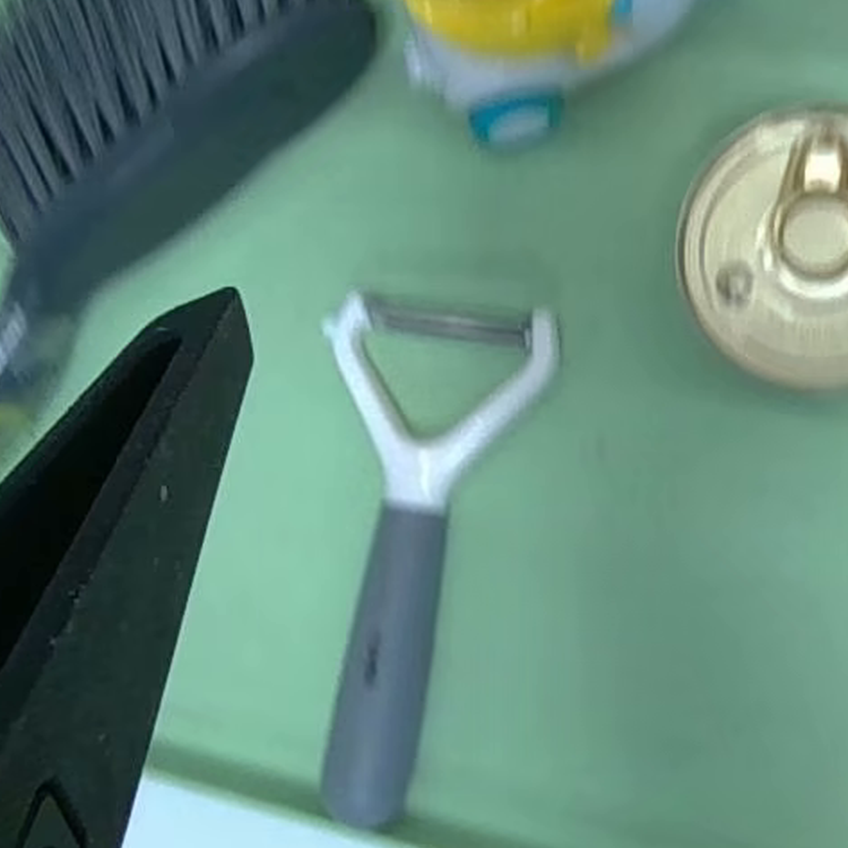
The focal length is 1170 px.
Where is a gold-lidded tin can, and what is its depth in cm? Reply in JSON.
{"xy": [818, 216], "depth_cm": 27.1}
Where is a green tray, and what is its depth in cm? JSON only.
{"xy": [739, 544], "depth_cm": 30.6}
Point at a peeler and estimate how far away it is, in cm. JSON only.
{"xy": [388, 646], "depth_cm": 30.8}
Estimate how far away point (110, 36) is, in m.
0.318
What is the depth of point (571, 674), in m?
0.312
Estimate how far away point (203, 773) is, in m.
0.333
